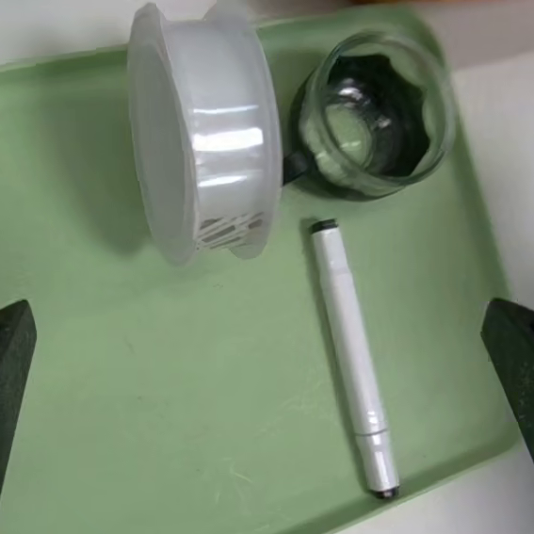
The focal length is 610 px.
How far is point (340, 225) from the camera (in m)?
0.34
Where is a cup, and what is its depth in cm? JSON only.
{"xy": [373, 128], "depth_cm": 33.9}
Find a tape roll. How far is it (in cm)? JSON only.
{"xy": [202, 133], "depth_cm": 21.8}
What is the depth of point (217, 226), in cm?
24.1
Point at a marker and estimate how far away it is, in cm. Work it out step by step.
Position in the image: (353, 358)
Opposite edges: (321, 222), (386, 498)
Span in the image = sqrt((386 - 321)**2 + (498 - 222)**2) = 284 px
Physical span ~ 15.6 cm
Distance = focal length * physical span / span in the image = 610 * 15.6 / 284 = 33.5 cm
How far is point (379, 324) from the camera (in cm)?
35.0
